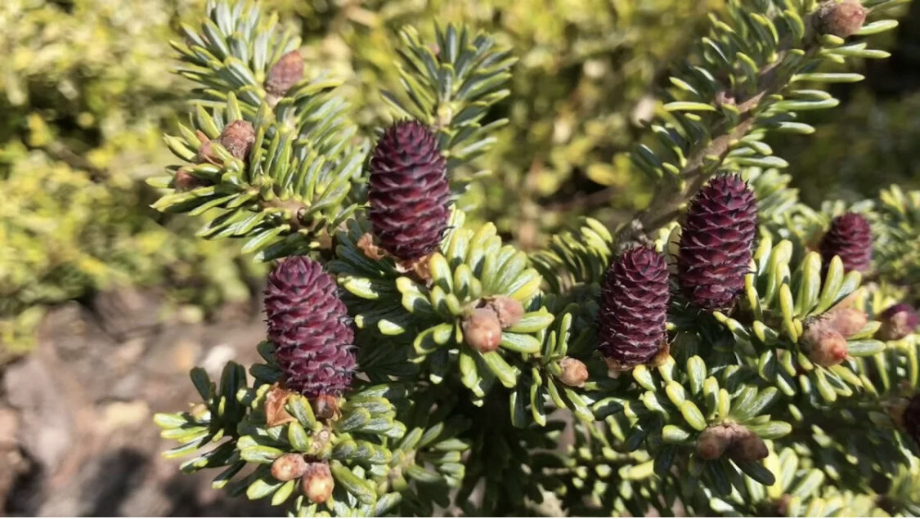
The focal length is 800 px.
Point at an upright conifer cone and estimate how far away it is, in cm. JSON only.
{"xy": [309, 328], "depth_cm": 18.8}
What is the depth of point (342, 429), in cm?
20.1
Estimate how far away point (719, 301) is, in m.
0.20
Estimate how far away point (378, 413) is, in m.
0.20
